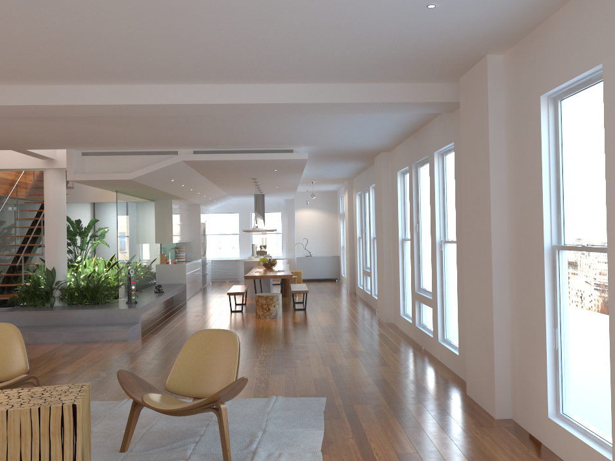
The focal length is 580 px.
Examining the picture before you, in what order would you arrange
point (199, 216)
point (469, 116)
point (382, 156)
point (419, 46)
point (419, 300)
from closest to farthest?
point (419, 46)
point (469, 116)
point (419, 300)
point (382, 156)
point (199, 216)

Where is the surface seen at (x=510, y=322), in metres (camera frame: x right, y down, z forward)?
(1.55, 0.70, 4.39)

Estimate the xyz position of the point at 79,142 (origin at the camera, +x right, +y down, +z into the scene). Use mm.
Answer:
(-2998, -1158, 7607)

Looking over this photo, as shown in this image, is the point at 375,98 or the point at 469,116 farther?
the point at 375,98

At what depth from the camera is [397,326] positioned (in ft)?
28.8

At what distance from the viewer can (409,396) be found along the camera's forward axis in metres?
5.06

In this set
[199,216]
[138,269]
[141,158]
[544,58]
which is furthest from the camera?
[199,216]

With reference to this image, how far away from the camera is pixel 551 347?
12.4ft

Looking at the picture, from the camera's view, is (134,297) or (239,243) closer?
(134,297)

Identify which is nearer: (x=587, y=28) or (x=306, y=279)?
(x=587, y=28)

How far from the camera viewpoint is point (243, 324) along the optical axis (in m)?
9.32

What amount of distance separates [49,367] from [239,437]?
135 inches

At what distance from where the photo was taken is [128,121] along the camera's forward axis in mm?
6253

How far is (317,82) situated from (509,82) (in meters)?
1.66

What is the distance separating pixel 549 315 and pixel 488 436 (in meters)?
0.98

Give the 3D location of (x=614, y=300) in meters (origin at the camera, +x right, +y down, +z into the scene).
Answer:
(1.61, 0.37, 3.00)

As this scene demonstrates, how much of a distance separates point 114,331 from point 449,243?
4826 mm

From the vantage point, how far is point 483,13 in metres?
3.56

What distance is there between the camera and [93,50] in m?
4.14

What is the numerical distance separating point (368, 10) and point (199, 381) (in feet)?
9.16

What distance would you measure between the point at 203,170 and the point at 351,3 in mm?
6498

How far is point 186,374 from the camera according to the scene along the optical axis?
4.24m

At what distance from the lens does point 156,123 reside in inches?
253
